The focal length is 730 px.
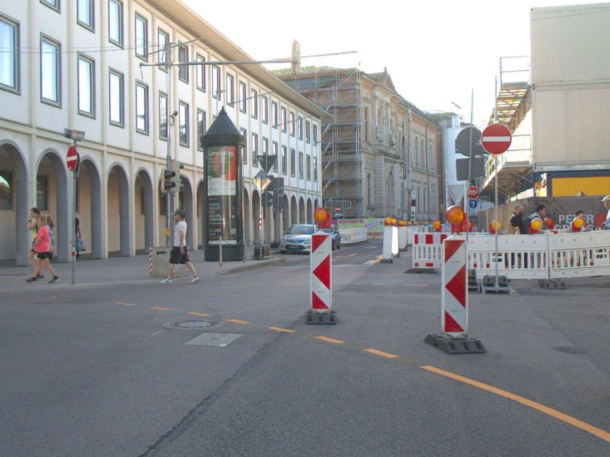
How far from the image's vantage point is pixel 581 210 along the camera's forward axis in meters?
18.5

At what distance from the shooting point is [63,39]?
2576cm

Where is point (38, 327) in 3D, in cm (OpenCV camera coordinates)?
(-356, 126, 982)

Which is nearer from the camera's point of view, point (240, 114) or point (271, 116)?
point (240, 114)

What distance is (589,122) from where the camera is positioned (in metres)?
26.6

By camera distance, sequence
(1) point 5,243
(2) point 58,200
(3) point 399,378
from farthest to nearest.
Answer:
(1) point 5,243 → (2) point 58,200 → (3) point 399,378

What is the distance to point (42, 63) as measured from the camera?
24415mm

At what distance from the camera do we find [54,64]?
1009 inches

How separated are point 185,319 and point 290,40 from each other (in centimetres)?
1033

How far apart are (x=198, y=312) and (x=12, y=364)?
4067mm

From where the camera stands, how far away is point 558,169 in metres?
26.8

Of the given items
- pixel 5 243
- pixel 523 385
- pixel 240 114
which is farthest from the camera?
pixel 240 114

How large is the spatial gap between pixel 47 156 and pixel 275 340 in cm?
2168

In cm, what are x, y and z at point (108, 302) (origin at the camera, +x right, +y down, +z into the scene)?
(-343, 123, 1282)

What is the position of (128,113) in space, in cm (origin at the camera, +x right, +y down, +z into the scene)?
(-754, -466, 3110)

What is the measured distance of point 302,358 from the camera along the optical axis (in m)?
7.67

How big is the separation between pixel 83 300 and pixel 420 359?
25.4ft

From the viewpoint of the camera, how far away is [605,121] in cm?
2651

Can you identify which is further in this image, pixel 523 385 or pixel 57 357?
pixel 57 357

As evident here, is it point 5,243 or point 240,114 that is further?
point 240,114

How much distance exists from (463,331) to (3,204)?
29.0 meters

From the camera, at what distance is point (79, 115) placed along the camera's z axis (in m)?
26.9

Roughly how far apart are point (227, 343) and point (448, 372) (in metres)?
2.78
